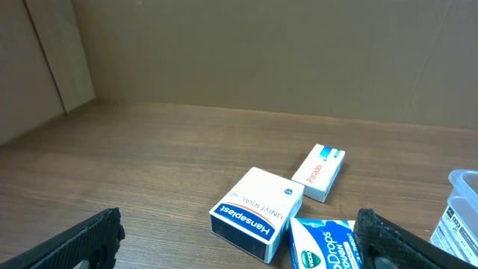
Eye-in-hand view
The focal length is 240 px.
**Question:** If we only count the gripper's forward direction, how far is the container at column 455, row 234 from the fingertips (millimetres)? Answer in a sentence.
**Answer:** The approach-axis offset between the TCP and the container at column 455, row 234 is 94 millimeters.

**Question:** How far must the arm move sideways so the gripper is aligned with the container at column 455, row 234 (millimetres)? Answer in a sentence.
**Answer:** The arm's lateral step to align the jaws with the container at column 455, row 234 is 206 millimeters to the right.

**Question:** In the camera's picture, would you move the gripper up or down to point at the container at column 455, row 234? Answer in a sentence.
**Answer:** Per the wrist feed, pointing the jaws at the container at column 455, row 234 needs a move down.

